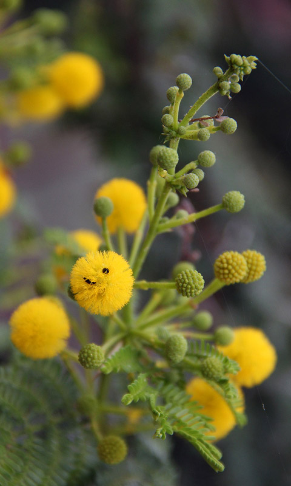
Question: Report the point-to-point distance between pixel (226, 86) and the fluffy yellow flower head seen at (102, 282). I need it in cm.
Answer: 4.1 cm

Question: Estimate the distance from the camera to the fluffy yellow flower head seen at (102, 282). I need it in cm.
Answer: 11.9 cm

Question: How far into the scene is the green flower bud seen at (190, 283), counting from the camera (cm)?
Answer: 12.5 cm

Question: what's the real distance the green flower bud seen at (190, 283) to the yellow pollen ball seen at (40, 328)
I need it in cm.
Answer: 3.3 cm

